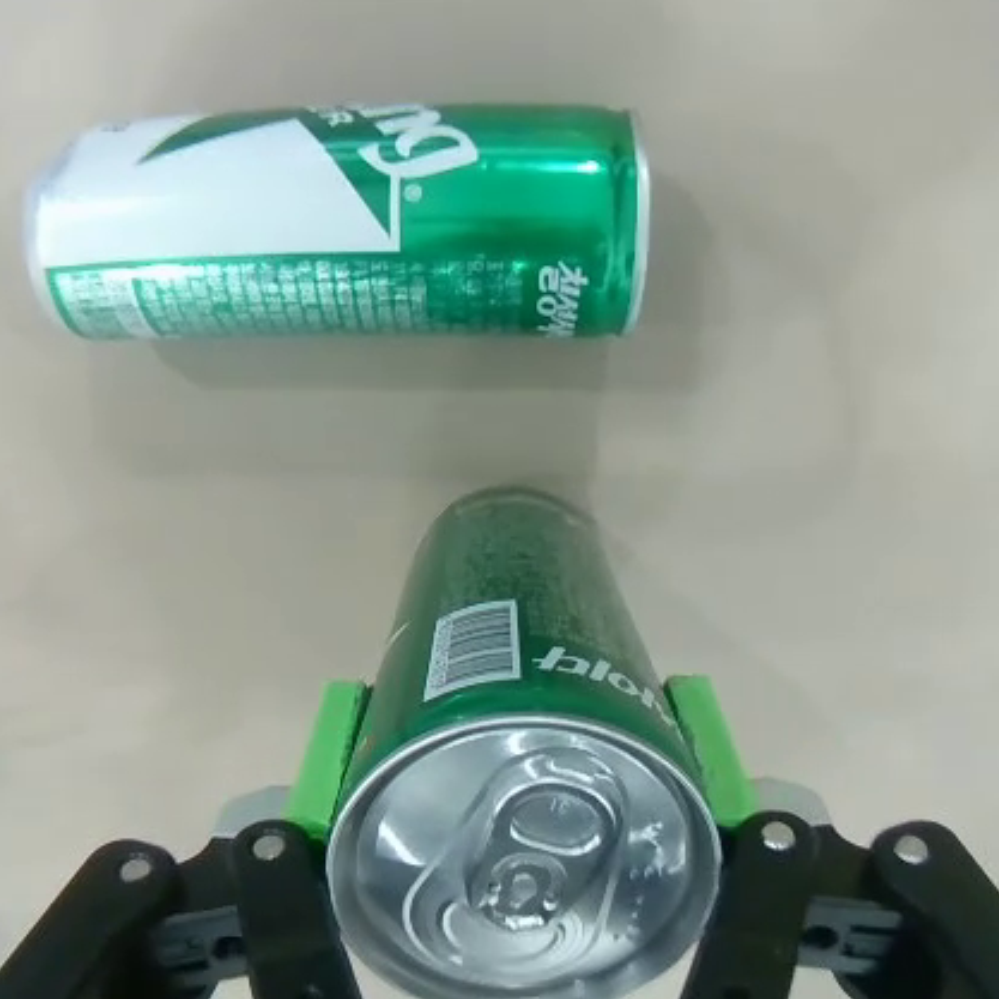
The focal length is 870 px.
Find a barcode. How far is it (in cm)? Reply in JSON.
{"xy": [475, 640], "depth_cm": 12.3}
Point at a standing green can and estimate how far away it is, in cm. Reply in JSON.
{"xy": [533, 602], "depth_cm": 13.7}
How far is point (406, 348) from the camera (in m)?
0.217
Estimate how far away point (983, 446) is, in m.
0.217
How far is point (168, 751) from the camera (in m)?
0.246
